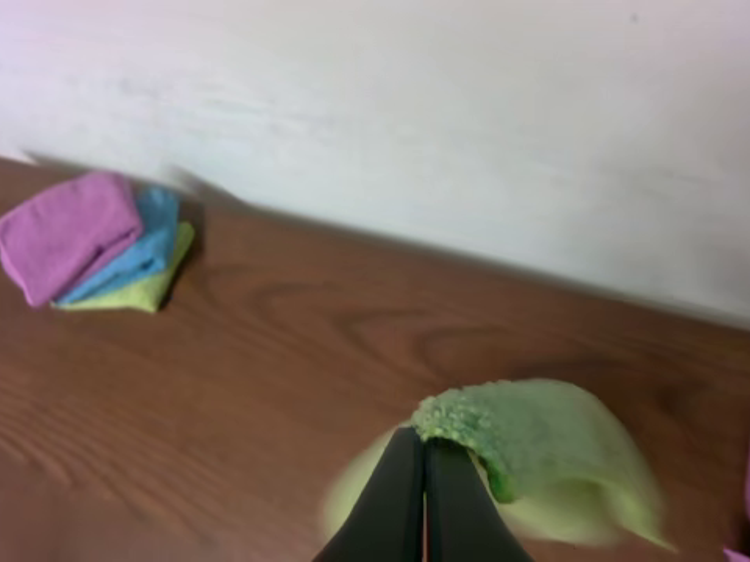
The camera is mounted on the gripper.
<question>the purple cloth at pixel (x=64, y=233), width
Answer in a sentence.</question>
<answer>It's about 15.6 cm across.</answer>
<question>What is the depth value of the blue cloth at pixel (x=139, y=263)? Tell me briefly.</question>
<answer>Depth: 57.2 cm.</answer>
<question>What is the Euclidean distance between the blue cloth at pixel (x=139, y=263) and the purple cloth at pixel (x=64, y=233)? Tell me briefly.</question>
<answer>Roughly 9.1 cm.</answer>
